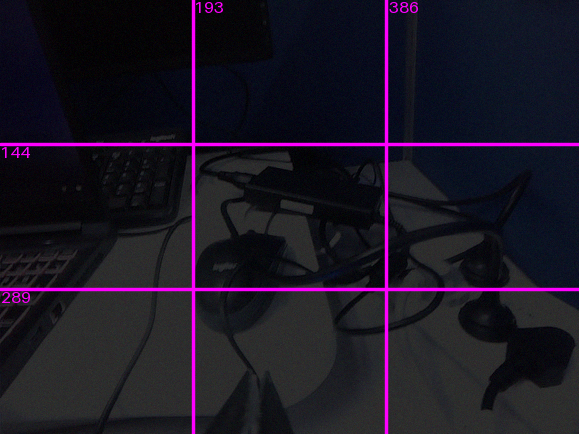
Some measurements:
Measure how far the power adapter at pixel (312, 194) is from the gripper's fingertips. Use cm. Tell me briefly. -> 30.7 cm.
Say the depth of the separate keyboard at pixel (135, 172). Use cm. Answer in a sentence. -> That's 45.1 cm.
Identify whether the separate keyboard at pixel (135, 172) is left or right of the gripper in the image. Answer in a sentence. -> For the separate keyboard at pixel (135, 172), it's left.
